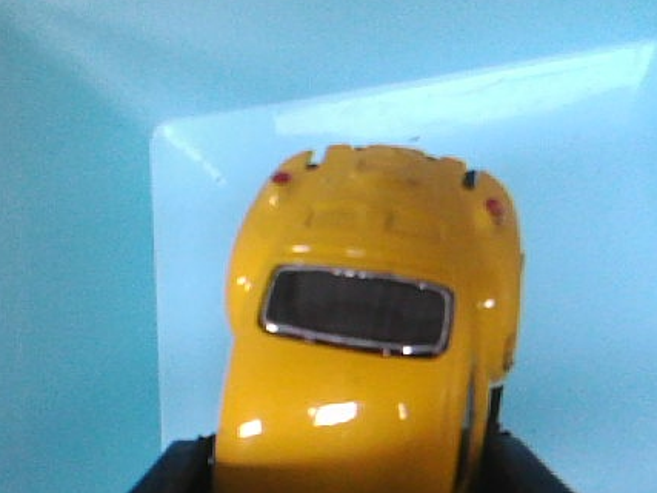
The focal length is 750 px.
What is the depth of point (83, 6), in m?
0.25
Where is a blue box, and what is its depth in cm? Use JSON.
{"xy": [651, 117], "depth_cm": 29.6}
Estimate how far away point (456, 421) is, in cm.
10.4
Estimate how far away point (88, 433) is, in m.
0.26
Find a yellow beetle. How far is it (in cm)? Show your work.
Position in the image: (377, 262)
Edges: (220, 417), (483, 436)
Size in pixels = sqrt((483 - 220)^2 + (436 - 417)^2) = 264 px
Real size ≈ 3.8 cm
Depth = focal length * real size / size in pixels = 750 * 3.8 / 264 = 10.8 cm
